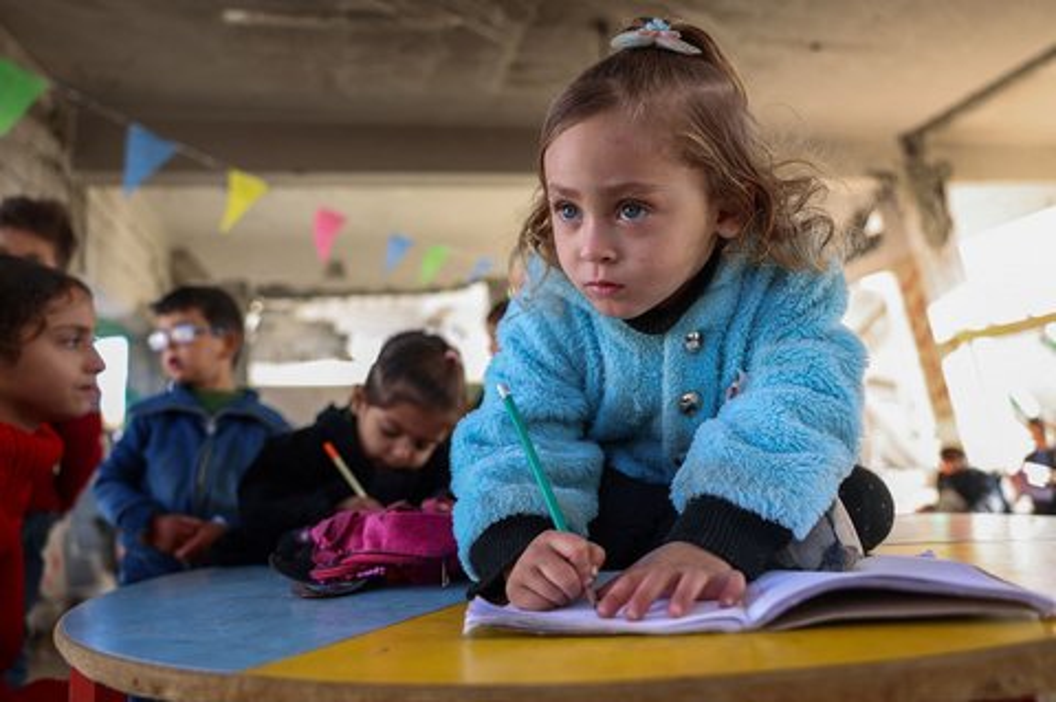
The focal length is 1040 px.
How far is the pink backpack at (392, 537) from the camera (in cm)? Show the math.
Endpoints: (308, 540), (454, 540)
Actual span ≈ 14.0 cm
Span in pixels = 454 − 308 = 146 px
Distance from the camera = focal length × actual span / span in pixels = 1040 × 14.0 / 146 = 99.7 cm
